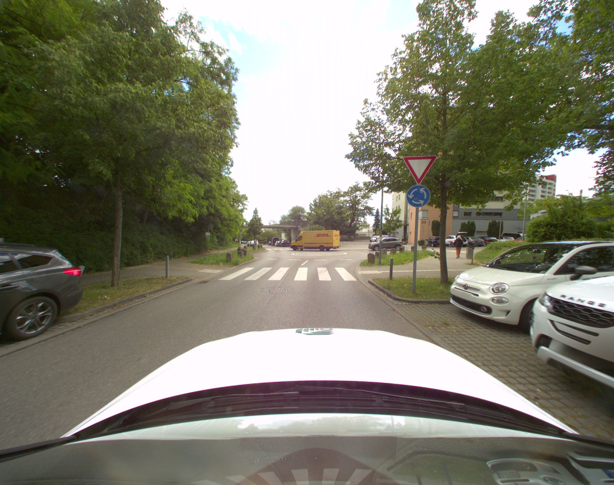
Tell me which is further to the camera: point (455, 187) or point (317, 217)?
point (317, 217)

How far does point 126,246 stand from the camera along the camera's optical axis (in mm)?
10288

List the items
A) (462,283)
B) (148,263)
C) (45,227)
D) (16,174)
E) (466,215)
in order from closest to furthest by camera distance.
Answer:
(462,283)
(16,174)
(45,227)
(148,263)
(466,215)

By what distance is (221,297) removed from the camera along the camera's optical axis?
6.19 meters

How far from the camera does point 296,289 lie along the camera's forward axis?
730cm

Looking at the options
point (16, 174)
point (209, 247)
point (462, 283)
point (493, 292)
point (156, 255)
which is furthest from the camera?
point (209, 247)

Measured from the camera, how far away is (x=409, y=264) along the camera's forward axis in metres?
13.1

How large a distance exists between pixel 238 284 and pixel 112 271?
345cm

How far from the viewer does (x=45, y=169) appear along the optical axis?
5853 mm

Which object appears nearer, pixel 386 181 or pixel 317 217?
pixel 386 181

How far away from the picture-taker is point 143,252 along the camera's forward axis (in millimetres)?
11640

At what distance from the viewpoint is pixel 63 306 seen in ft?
13.2

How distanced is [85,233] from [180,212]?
4508mm

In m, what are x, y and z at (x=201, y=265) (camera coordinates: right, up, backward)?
(-5.89, -1.30, -12.28)

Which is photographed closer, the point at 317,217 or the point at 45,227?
the point at 45,227

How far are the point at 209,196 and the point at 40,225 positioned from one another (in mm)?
8245

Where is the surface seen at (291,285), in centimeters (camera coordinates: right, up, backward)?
(-68, -151, -786)

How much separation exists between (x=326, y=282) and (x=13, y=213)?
10.0m

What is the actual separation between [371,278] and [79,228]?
38.4ft

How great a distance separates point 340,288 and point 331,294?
2.78ft

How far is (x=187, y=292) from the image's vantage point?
6760 mm

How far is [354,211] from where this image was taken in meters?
71.1

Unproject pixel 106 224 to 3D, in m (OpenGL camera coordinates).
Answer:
(-9.10, 0.71, -10.23)
